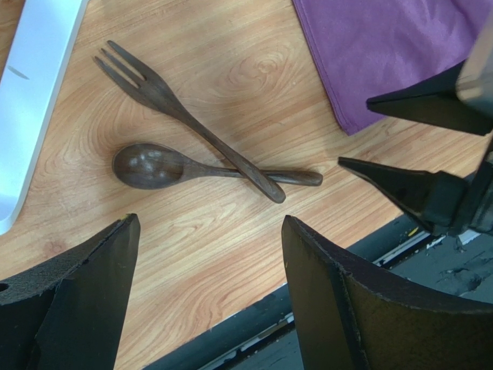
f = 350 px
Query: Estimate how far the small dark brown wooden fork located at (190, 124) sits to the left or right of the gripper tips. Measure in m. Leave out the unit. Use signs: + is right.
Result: -0.015
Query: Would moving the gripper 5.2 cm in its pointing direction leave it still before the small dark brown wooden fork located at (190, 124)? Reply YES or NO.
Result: YES.
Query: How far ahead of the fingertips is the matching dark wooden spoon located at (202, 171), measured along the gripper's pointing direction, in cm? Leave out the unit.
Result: 8.8
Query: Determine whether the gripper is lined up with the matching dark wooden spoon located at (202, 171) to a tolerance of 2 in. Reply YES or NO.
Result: NO.
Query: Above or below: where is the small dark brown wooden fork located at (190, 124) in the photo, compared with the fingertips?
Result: Above.
